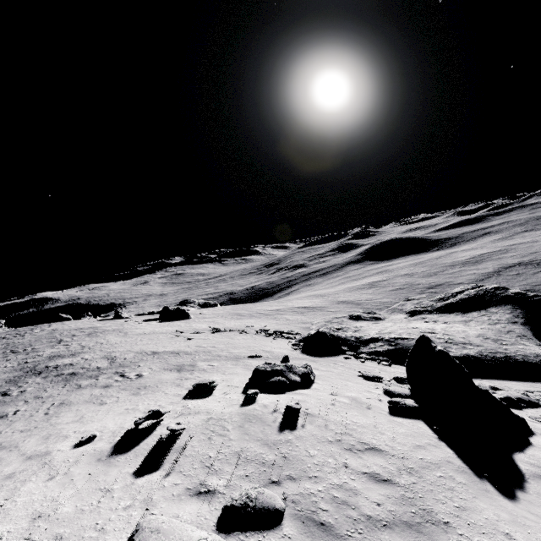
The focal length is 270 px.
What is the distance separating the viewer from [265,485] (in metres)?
5.79

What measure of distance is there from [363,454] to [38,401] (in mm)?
17455

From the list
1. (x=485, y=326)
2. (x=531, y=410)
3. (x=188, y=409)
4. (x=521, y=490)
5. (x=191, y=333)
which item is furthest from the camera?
(x=191, y=333)

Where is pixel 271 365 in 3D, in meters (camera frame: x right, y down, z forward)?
(0.06, 4.35, 12.38)

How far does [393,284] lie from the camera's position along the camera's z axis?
70.7m

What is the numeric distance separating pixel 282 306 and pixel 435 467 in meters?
55.1

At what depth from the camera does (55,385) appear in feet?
57.2

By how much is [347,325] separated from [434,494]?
29012mm

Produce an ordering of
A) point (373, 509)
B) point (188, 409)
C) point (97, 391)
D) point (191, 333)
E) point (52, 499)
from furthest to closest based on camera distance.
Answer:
point (191, 333), point (97, 391), point (188, 409), point (52, 499), point (373, 509)

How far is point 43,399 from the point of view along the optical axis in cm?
1528

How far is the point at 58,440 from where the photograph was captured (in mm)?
8852

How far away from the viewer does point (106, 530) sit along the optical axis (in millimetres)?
4633

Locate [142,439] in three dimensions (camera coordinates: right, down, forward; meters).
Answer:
(-3.72, 4.92, 7.85)

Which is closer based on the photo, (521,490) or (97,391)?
(521,490)

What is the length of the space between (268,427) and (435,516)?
168 inches

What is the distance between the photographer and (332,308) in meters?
53.2

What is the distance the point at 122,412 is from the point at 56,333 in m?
39.2

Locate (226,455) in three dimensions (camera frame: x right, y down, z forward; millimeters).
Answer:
(-1134, 4718, 6910)

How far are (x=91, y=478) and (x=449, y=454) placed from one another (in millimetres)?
8898

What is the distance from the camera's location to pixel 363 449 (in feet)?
23.2

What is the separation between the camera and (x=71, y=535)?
4543 millimetres

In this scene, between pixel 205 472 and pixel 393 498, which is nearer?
pixel 393 498

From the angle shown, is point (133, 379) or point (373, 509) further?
point (133, 379)
